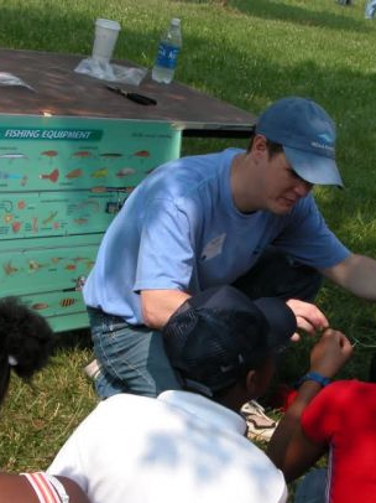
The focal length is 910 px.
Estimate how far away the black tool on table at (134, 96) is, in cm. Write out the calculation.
Edges: (104, 87), (156, 104)
Real size ≈ 28.3 cm
Apparent size = sqrt((156 - 104)^2 + (104 - 87)^2) = 55 px
Depth = focal length * real size / apparent size = 910 * 28.3 / 55 = 468.2 cm
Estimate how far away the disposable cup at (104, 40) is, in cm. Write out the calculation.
Edges: (109, 19), (100, 61)
Real size ≈ 24.6 cm
Apparent size = sqrt((109 - 100)^2 + (61 - 19)^2) = 43 px
Depth = focal length * real size / apparent size = 910 * 24.6 / 43 = 520.6 cm
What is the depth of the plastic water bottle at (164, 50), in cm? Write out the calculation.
Edges: (178, 18), (159, 83)
Real size ≈ 39.2 cm
Apparent size = sqrt((178 - 159)^2 + (83 - 18)^2) = 68 px
Depth = focal length * real size / apparent size = 910 * 39.2 / 68 = 524.6 cm
